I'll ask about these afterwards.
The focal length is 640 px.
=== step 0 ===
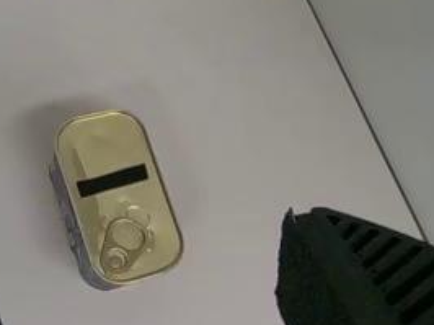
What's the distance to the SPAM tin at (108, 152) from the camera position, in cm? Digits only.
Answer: 37.1
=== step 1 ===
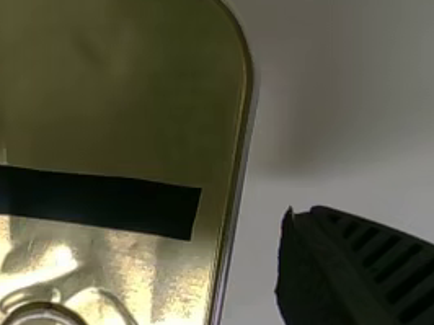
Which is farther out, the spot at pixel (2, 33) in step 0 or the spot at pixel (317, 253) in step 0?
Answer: spot at pixel (2, 33) in step 0
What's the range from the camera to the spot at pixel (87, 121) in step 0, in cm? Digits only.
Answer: 37.1
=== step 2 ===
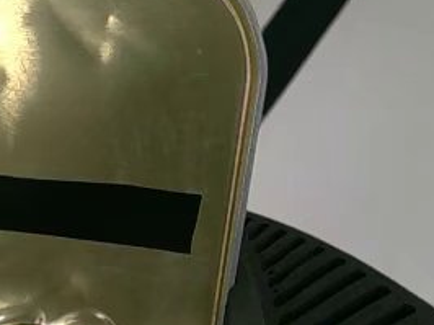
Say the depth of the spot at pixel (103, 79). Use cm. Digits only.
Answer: 9.2
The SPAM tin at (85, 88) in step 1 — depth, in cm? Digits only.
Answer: 11.0
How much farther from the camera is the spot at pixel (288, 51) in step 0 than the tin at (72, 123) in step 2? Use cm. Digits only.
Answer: 40.9
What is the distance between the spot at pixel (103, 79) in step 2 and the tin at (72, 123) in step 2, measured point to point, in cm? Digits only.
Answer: 0.8
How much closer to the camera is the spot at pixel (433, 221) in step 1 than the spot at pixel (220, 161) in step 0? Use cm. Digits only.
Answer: 28.0
